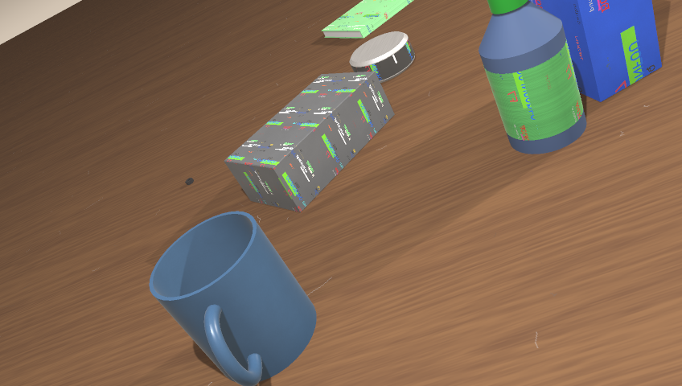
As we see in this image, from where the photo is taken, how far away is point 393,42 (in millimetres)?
745

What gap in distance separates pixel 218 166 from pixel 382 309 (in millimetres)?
416

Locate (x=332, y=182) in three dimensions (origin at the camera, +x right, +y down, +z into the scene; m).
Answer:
(-0.009, -0.012, 0.603)

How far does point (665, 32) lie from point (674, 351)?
14.45 inches

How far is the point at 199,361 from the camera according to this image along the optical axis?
1.541 feet

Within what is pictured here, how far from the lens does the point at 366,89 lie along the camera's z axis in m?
0.624

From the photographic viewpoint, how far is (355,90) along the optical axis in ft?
2.014

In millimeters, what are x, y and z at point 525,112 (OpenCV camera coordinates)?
(152, -66, 465)

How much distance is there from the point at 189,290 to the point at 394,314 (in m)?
0.163

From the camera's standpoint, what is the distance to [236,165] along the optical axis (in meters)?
0.604

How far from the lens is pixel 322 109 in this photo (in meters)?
0.608

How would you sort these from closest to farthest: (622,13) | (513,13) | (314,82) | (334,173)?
(513,13), (622,13), (334,173), (314,82)

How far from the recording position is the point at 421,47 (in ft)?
2.564

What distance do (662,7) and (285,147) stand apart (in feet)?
1.365

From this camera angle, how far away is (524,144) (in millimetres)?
488

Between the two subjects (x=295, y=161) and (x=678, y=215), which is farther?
(x=295, y=161)

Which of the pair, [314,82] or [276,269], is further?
[314,82]
